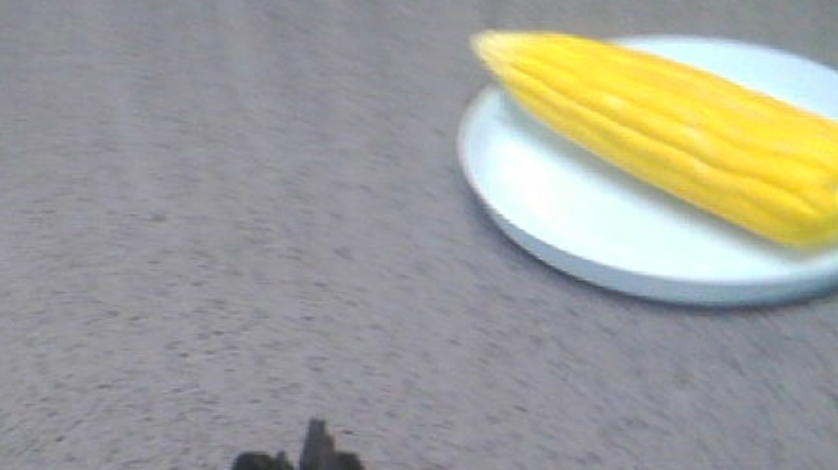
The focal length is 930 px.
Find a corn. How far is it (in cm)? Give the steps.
Position in the image: (761, 162)
Endpoints: (645, 181), (690, 66)
Span in pixels = sqrt((690 - 645)**2 + (181 - 66)**2) = 123 px
Actual span ~ 4.9 cm
Depth = focal length * actual span / span in pixels = 930 * 4.9 / 123 = 37.0 cm
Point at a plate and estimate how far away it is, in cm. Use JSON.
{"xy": [613, 232], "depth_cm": 38.4}
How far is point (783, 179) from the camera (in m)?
0.344
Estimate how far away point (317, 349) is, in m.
0.358
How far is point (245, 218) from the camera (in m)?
0.428
